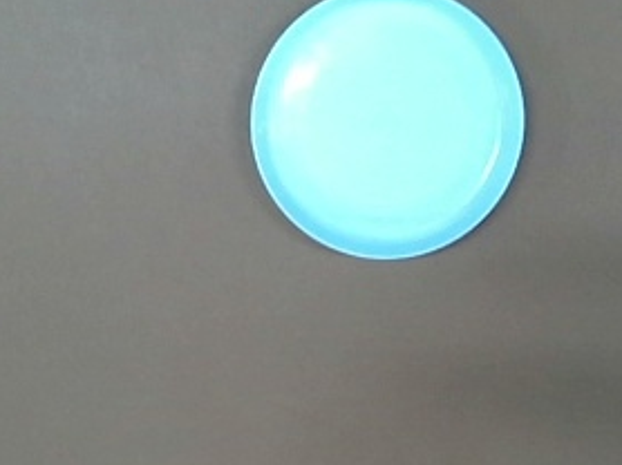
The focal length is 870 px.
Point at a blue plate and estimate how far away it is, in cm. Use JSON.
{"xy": [388, 110], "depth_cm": 60.1}
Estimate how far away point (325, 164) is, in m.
0.61
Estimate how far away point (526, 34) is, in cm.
59.6
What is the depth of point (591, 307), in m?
0.62
